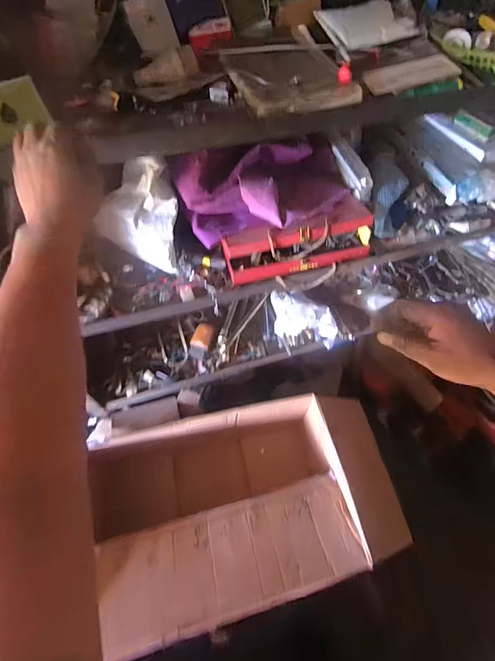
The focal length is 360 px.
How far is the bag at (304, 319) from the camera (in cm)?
119.2
